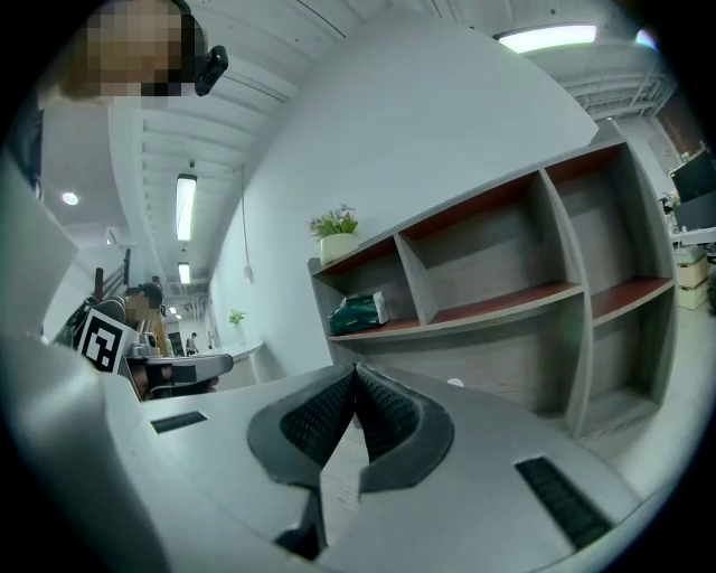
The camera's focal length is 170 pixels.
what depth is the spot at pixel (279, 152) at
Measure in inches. 36.1in
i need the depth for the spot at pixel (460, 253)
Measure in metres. 0.384m
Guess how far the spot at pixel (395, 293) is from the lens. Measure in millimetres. 504mm
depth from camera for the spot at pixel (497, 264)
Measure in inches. 13.0in
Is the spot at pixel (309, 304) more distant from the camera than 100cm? no
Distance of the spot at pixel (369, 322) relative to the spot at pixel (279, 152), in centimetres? 123.6cm
